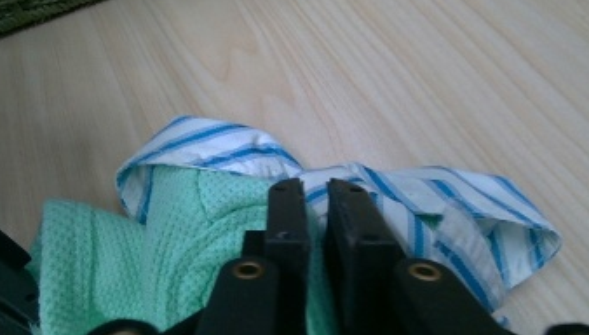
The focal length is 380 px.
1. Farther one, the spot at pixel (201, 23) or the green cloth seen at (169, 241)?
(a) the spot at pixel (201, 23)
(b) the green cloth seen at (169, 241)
(a) the spot at pixel (201, 23)
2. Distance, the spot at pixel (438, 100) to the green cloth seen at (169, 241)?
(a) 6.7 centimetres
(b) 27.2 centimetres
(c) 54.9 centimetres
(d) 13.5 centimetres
(d) 13.5 centimetres
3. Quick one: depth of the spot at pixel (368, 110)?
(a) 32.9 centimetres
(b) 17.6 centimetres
(b) 17.6 centimetres
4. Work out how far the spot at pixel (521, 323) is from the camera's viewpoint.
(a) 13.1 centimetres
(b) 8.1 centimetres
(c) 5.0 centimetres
(a) 13.1 centimetres
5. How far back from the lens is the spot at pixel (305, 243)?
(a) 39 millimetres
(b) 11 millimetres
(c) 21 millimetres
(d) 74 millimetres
(d) 74 millimetres
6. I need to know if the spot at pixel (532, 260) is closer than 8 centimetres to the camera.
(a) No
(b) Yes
(a) No
